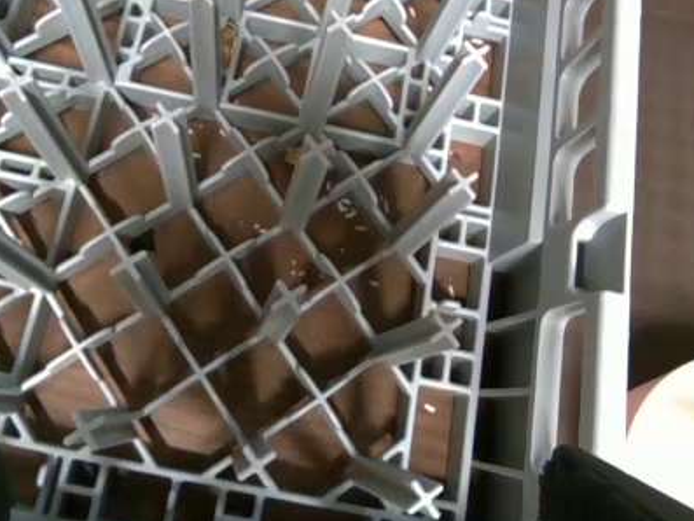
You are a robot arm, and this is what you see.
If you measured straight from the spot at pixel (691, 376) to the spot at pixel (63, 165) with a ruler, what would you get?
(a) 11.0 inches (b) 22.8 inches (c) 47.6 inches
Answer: (a)
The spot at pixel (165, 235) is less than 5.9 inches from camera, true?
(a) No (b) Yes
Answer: (a)
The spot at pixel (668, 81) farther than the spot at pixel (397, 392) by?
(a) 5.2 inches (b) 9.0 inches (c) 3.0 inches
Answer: (c)
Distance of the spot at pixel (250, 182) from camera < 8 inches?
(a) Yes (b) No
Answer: (b)
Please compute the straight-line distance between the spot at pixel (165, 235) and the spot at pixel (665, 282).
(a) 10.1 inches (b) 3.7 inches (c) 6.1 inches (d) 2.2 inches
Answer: (a)
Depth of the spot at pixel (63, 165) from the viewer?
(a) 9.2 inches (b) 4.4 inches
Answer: (a)
